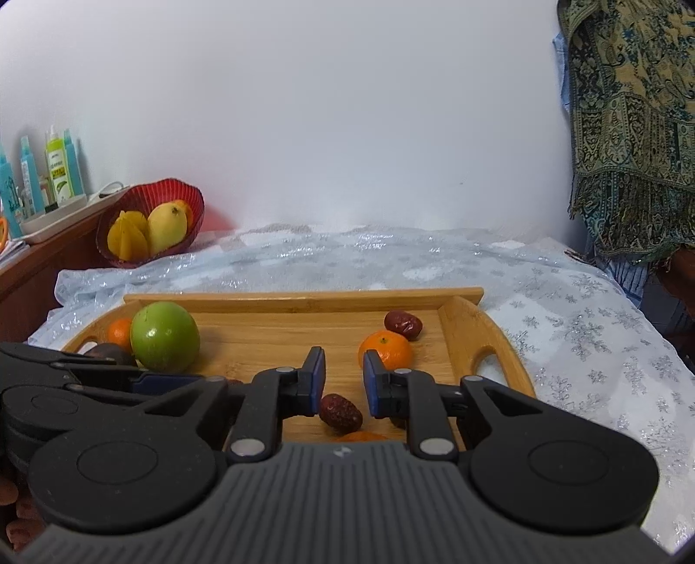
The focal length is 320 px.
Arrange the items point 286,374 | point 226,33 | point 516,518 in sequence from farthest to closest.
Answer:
point 226,33 → point 286,374 → point 516,518

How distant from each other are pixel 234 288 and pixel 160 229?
204 millimetres

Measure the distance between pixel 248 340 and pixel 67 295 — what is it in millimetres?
355

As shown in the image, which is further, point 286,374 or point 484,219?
point 484,219

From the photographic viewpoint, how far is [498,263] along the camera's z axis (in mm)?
394

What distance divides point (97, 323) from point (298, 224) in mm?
442

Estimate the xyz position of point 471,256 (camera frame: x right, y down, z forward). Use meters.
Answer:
(0.172, -0.027, 0.416)

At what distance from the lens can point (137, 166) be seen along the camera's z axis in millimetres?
607

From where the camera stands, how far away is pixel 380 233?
501 millimetres

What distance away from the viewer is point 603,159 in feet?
1.23

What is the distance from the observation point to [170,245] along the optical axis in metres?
0.47

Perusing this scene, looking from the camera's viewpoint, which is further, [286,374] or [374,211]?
[374,211]

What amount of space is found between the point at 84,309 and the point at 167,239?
0.588 feet

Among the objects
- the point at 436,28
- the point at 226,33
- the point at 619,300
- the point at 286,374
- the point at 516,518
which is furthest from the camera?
the point at 226,33

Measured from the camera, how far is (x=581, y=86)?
389 millimetres

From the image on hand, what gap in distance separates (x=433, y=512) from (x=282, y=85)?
2.032ft

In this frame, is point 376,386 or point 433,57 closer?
point 376,386

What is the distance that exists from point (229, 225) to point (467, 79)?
0.55 m

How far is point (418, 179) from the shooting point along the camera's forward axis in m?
0.56

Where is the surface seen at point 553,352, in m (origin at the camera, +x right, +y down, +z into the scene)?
(0.181, 0.066, 0.232)

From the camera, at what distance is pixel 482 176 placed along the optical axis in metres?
0.54

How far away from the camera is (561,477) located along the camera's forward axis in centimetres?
4.0

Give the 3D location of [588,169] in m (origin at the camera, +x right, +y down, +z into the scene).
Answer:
(0.428, -0.187, 0.423)
